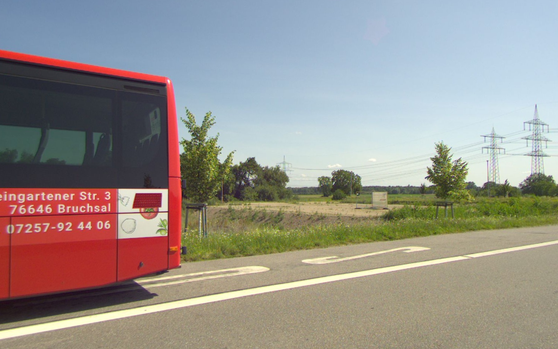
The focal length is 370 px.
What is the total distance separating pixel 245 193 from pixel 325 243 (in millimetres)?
64879

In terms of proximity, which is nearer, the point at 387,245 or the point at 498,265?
the point at 498,265

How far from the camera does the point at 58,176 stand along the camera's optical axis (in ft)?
13.5

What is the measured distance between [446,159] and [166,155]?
15.6 m

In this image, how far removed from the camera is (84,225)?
168 inches

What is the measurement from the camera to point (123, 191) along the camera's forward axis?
14.8ft

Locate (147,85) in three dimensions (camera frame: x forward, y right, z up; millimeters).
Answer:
(4909, -1790, 1153)

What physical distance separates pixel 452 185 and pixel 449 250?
10.5m

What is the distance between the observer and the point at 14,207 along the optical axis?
3.85 metres

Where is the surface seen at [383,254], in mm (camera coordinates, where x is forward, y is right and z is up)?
(8139, 2239, -1655)

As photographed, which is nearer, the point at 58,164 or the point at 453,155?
the point at 58,164

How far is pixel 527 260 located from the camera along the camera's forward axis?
767cm

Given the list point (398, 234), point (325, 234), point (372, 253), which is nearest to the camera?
point (372, 253)

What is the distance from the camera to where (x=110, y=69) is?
4.59 meters

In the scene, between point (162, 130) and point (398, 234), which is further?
point (398, 234)

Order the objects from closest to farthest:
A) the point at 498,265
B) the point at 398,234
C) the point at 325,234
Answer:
the point at 498,265
the point at 325,234
the point at 398,234

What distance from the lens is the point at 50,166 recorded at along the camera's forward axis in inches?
158

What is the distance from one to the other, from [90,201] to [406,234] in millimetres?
9896

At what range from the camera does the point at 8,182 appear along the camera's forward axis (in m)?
3.83

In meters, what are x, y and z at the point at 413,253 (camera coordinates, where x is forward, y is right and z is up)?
(8.21, 2.90, -1.64)

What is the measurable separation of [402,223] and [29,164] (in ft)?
38.6

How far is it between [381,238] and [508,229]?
5.12 m

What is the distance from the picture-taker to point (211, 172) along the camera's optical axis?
11.8 meters
